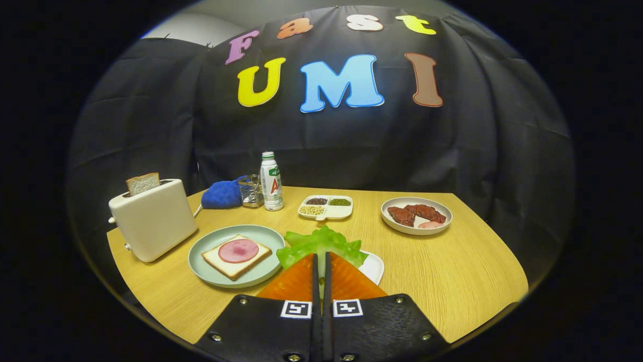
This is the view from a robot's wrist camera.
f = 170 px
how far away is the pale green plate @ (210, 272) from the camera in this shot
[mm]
~224 millimeters.
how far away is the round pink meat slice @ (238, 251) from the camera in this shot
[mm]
~286 millimeters.
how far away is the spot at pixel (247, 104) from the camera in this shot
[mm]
~793 millimeters.
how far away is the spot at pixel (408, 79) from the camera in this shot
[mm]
~531 millimeters.
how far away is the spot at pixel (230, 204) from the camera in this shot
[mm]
~549 millimeters.
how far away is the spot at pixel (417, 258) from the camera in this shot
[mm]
~269 millimeters.
